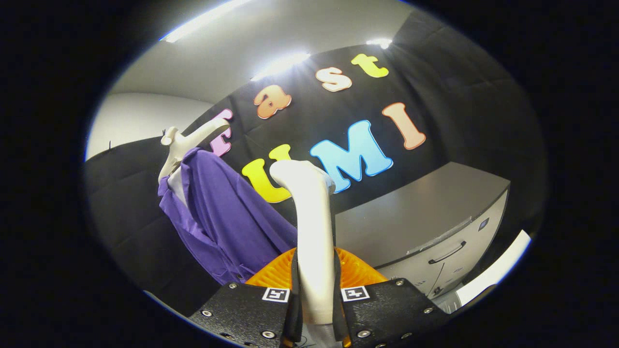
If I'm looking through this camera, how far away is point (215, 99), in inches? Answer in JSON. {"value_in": 103.1}
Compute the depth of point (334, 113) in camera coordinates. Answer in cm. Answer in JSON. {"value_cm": 74.6}
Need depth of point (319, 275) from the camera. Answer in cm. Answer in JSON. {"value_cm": 9.3}
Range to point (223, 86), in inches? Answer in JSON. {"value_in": 90.7}
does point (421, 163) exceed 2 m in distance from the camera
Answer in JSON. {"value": false}
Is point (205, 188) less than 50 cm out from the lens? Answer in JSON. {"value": true}
